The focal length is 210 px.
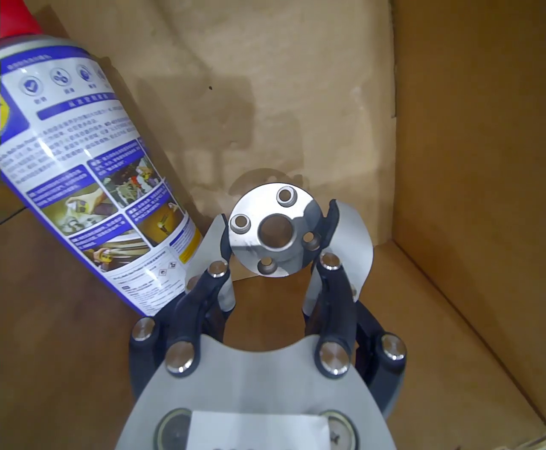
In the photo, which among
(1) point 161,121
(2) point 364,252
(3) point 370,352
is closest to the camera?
(3) point 370,352

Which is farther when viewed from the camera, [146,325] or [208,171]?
[208,171]

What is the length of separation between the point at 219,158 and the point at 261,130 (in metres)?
0.04

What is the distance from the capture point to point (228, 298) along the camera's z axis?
0.09 m

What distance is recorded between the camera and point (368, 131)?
13.7cm

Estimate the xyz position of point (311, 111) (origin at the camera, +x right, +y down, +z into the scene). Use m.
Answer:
(0.029, -0.068, 0.128)

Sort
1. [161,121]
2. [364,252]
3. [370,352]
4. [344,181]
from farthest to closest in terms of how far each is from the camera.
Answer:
[344,181] → [161,121] → [364,252] → [370,352]

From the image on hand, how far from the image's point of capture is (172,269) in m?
0.12

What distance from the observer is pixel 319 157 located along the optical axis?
0.14 meters

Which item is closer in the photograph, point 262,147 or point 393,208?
point 262,147

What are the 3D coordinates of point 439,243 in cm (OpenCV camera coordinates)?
(11.6, 1.7, 12.9)

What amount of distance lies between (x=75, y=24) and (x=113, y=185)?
0.10m

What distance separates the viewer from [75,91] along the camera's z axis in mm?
74

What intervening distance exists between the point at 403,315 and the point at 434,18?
171 millimetres

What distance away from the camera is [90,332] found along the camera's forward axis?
11.2 cm

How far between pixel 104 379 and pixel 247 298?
0.11 metres

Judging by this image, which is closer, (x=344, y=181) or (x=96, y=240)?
(x=96, y=240)

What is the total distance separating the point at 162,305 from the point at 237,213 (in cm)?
7.3

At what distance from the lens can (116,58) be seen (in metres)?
0.10

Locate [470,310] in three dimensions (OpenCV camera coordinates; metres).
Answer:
(0.127, 0.057, 0.114)

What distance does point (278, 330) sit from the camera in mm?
156

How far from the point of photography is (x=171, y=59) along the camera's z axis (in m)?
0.11

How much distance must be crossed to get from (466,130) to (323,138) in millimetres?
76
